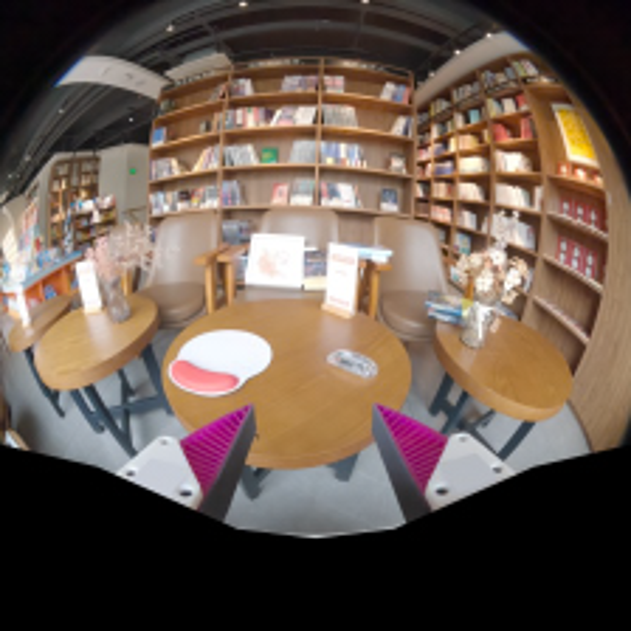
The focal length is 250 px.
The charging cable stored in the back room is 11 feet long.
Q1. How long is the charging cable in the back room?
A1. The charging cable in the back room is 11 feet long.

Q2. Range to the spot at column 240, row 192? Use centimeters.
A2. 208 centimeters.

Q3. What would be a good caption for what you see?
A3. A gripper reaches toward a round wooden table in a cozy bookshop lined with full shelves.

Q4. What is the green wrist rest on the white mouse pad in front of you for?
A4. The wrist rest on the white mouse pad is actually red or pink, not green, and it is for supporting a wrist.

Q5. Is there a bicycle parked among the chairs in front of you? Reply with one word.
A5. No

